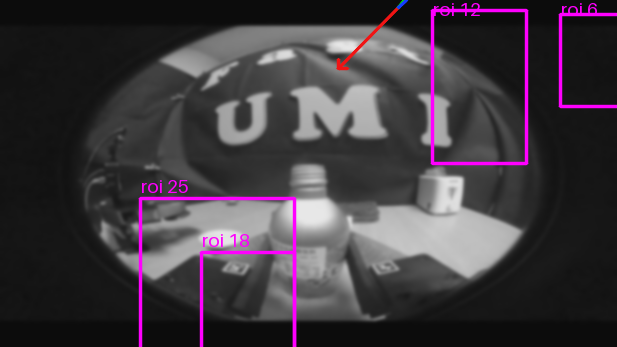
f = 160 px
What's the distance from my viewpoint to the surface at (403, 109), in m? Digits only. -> 0.463
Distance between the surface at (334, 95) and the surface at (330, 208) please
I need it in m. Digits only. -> 0.589
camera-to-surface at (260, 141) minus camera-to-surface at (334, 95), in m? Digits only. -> 0.103
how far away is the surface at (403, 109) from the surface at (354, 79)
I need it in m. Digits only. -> 0.242
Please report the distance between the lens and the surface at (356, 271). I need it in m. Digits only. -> 0.084
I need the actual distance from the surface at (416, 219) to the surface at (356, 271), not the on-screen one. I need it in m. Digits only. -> 0.430
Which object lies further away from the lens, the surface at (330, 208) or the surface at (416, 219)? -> surface at (416, 219)
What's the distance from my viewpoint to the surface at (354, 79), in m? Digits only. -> 0.493
